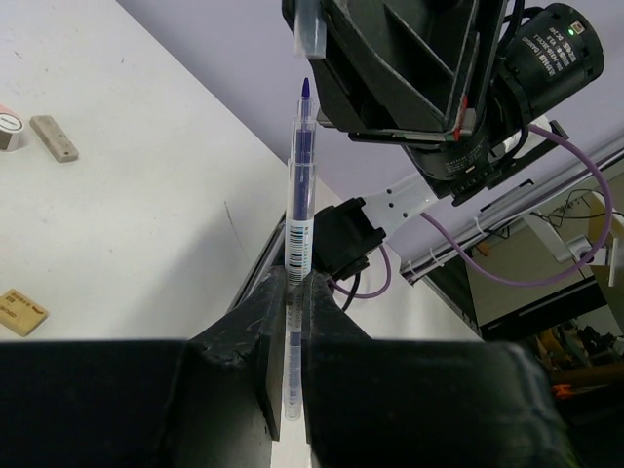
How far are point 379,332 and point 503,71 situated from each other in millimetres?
484

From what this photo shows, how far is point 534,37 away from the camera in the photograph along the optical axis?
0.762ft

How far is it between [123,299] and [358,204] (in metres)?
0.276

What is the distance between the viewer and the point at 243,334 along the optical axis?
0.084 meters

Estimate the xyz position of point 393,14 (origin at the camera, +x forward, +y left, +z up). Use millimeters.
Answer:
(136, -29, 80)

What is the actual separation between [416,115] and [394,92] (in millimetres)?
17

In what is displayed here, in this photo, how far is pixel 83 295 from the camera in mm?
340

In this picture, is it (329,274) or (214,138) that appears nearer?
(329,274)

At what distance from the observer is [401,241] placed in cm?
81.5

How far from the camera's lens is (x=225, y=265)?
1.585ft

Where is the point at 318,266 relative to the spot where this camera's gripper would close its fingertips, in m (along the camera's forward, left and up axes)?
(0.340, -0.014, -0.021)

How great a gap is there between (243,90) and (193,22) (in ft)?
0.445

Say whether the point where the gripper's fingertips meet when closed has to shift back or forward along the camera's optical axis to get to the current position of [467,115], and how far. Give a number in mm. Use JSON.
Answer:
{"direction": "forward", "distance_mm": 20}

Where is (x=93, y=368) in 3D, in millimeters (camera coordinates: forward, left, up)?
(32, 19, -11)

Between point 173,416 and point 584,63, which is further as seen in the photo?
point 584,63

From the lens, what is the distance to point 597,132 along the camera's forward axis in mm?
620

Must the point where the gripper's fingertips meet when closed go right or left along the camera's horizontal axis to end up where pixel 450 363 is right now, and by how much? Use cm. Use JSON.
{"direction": "right", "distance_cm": 1.8}

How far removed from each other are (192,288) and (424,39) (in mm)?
351

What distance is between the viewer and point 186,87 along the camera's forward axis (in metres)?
0.641

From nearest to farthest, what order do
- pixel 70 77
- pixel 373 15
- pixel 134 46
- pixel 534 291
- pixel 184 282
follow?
pixel 373 15, pixel 184 282, pixel 70 77, pixel 134 46, pixel 534 291

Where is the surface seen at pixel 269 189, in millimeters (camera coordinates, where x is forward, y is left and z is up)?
(649, 72, 81)

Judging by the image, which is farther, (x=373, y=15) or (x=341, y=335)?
(x=373, y=15)

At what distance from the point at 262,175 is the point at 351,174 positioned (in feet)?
0.624

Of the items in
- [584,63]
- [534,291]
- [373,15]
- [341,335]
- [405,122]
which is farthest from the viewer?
[534,291]

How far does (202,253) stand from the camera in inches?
18.38

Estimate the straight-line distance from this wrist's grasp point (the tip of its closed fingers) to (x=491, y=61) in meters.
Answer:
0.139

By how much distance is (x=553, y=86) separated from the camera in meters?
0.235
